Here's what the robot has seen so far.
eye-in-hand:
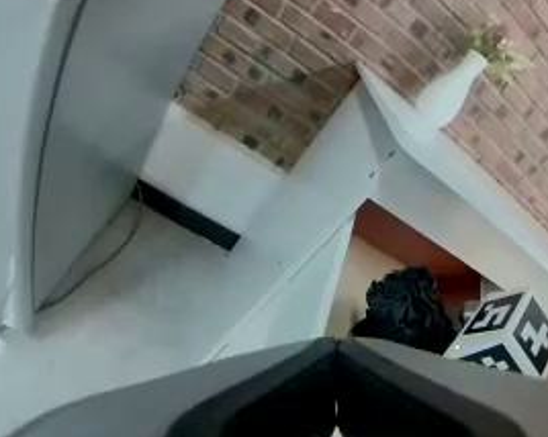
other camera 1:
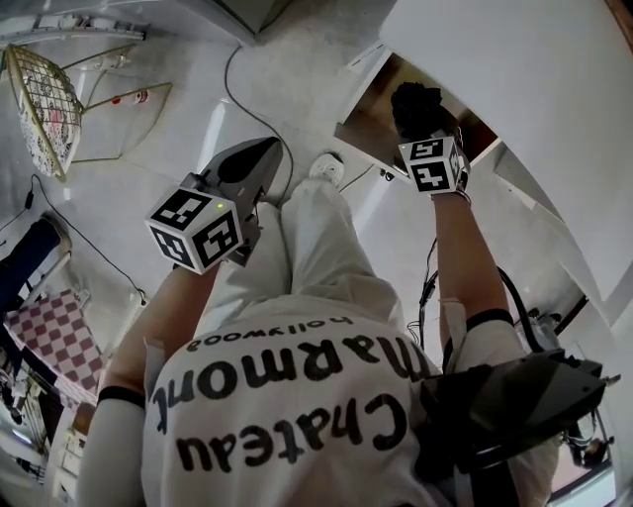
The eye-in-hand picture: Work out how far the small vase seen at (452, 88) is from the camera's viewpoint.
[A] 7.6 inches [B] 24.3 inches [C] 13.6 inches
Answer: B
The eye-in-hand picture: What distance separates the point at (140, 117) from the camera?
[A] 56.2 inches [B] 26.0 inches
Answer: B
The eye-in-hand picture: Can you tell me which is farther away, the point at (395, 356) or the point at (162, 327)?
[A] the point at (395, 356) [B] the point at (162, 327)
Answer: B
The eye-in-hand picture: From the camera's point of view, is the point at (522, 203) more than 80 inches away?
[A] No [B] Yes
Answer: A
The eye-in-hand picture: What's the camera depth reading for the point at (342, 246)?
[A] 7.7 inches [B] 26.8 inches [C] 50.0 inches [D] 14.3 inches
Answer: D
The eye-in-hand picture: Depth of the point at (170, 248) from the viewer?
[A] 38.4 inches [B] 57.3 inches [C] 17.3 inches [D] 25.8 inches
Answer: A
